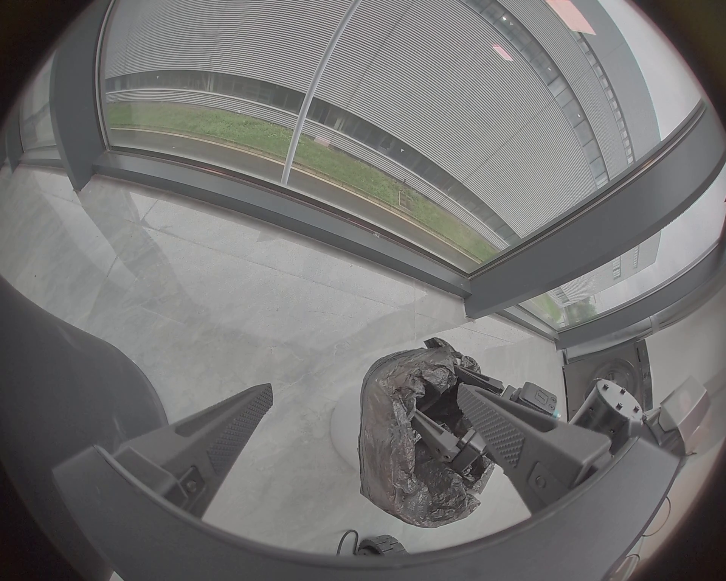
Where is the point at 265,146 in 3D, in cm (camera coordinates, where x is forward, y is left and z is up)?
(36.0, 22.5, 33.5)

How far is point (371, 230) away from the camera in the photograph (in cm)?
56.1

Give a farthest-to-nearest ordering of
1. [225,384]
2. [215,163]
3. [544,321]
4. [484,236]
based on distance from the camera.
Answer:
[544,321]
[484,236]
[215,163]
[225,384]

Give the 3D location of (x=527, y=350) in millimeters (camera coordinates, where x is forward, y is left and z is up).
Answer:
(912, -952, -339)

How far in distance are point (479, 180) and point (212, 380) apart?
720 mm

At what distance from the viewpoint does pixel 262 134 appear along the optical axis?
0.33 m

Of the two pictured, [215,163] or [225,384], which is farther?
[215,163]

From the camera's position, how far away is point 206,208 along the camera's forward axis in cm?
39.3

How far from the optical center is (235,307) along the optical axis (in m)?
0.36

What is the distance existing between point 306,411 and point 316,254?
14.44 inches

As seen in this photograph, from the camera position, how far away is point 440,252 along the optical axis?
0.65 metres

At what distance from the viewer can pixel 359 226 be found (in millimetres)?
545

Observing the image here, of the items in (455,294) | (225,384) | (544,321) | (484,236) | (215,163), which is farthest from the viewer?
(544,321)

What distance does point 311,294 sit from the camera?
45.1cm

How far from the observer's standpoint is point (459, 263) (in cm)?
68.6

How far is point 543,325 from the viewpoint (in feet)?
3.55

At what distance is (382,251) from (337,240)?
13.0cm

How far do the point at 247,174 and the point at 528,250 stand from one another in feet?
2.86

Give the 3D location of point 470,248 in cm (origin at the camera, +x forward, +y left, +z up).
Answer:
(60.9, -36.5, 14.8)

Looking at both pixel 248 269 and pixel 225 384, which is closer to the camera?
pixel 225 384

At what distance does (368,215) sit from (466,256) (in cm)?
37.8

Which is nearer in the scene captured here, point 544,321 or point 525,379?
point 525,379

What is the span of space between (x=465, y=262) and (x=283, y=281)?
62.0 centimetres
